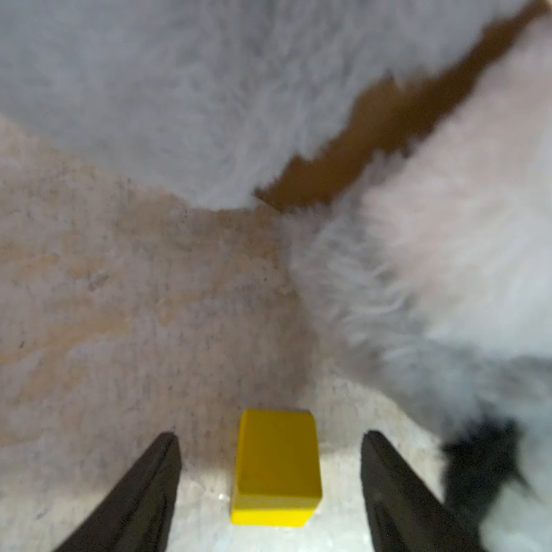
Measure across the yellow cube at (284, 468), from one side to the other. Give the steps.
Real span ≈ 2.8 cm
Opposite edges: (236, 466), (319, 470)
Span in pixels = sqrt((319 - 236)^2 + (470 - 466)^2) = 83 px
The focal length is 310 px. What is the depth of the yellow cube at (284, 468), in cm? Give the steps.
Depth = focal length * real span / span in pixels = 310 * 2.8 / 83 = 10.5 cm
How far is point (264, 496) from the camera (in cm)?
9.8
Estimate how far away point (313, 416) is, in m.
0.123
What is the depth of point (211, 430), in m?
0.117
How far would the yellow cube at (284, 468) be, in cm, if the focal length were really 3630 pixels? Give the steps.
Depth = focal length * real span / span in pixels = 3630 * 2.8 / 83 = 122.5 cm
